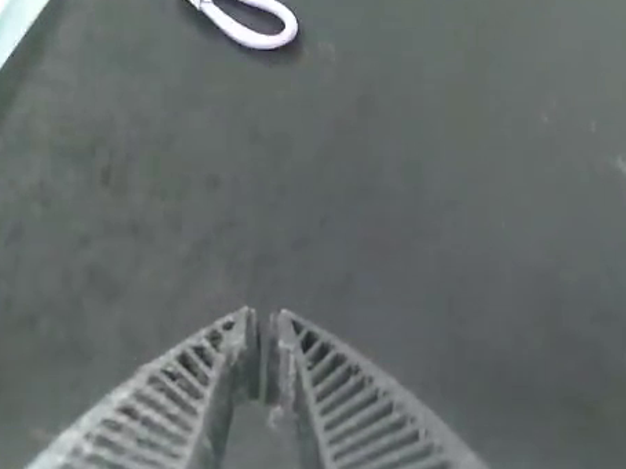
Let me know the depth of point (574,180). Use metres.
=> 0.328
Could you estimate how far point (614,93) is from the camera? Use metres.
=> 0.353
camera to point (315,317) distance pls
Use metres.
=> 0.284
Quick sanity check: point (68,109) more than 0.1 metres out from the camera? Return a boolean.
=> true
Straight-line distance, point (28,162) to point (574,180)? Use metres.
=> 0.274
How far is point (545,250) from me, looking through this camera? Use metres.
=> 0.311
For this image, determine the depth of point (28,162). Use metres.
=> 0.295
